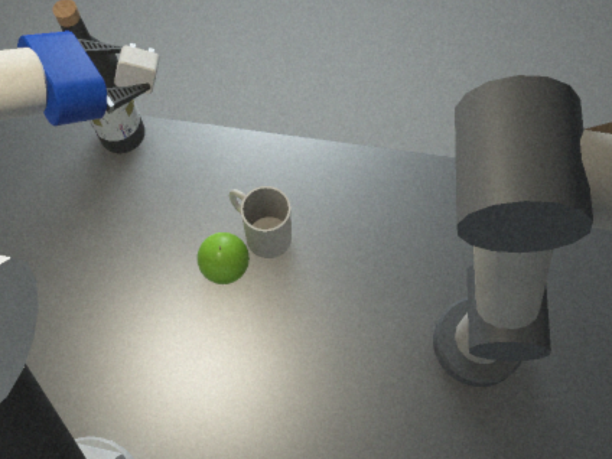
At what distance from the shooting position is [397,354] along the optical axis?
976mm

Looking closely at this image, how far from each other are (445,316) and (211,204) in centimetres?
39.2

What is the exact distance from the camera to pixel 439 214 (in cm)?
106.1

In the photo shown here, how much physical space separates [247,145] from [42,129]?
0.346m

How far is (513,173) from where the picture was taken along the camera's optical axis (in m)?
0.463

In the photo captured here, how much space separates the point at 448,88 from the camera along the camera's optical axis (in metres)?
2.259

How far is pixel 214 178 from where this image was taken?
3.561ft

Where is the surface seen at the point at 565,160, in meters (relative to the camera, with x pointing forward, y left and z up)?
(0.468, -0.174, 0.046)

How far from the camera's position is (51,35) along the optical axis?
0.728 m

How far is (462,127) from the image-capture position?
0.511 metres

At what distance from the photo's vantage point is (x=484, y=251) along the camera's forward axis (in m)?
0.603

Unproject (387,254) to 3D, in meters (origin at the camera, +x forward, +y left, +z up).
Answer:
(1.035, -0.122, -0.038)

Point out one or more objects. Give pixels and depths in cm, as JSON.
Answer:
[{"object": "mug", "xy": [264, 215], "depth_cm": 104.8}, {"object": "plug", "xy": [136, 67], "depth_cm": 75.7}]
